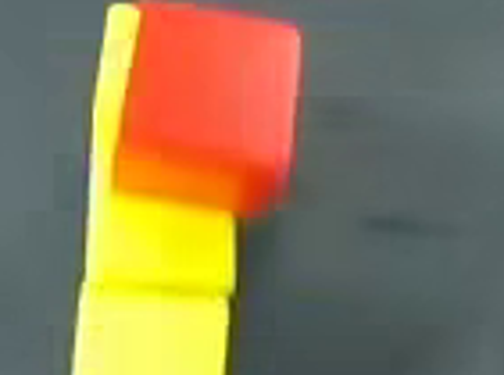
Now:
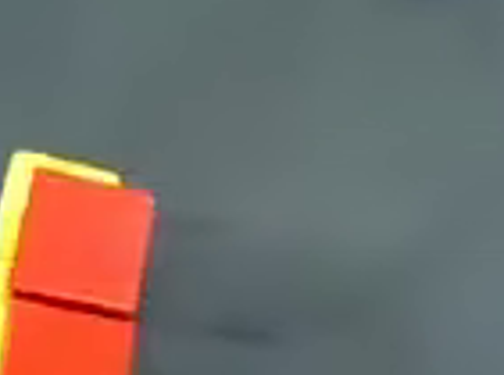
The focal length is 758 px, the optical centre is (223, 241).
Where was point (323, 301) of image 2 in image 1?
[481, 175]
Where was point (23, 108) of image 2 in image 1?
[107, 12]
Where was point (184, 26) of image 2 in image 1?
out of view
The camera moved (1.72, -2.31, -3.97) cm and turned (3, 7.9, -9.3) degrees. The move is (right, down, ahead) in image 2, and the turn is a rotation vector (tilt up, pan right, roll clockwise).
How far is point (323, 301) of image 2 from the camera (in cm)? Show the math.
Same point in image 1: (481, 175)
Lens distortion: too large to triangulate
Estimated depth ≈ 32.1 cm
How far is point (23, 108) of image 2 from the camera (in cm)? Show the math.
Same point in image 1: (107, 12)
Lens distortion: too large to triangulate
Estimated depth ≈ 29.6 cm
